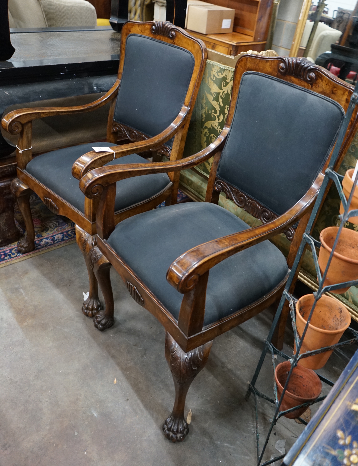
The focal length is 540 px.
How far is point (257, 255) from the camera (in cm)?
153.7
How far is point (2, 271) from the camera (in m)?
2.09
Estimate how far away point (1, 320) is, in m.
1.88
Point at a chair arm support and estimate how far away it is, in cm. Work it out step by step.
Pixel: (232, 244)
Endpoints: (168, 281), (323, 177)
Apparent size = √((323 - 168)² + (281 - 177)²) = 187 px
True size ≈ 45.1 cm
Distance from the camera = focal length × true size / apparent size = 540 × 45.1 / 187 = 130.2 cm
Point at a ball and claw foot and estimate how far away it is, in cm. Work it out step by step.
Pixel: (175, 428)
Endpoints: (167, 418), (183, 439)
Apparent size = √((183 - 167)² + (439 - 418)²) = 26 px
True size ≈ 7.6 cm
Distance from the camera = focal length × true size / apparent size = 540 × 7.6 / 26 = 157.8 cm
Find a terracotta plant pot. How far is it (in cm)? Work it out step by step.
Pixel: (321, 327)
Endpoints: (312, 368), (326, 296)
Apparent size = √((326 - 312)² + (368 - 296)²) = 73 px
True size ≈ 17.9 cm
Distance from the camera = focal length × true size / apparent size = 540 × 17.9 / 73 = 132.4 cm
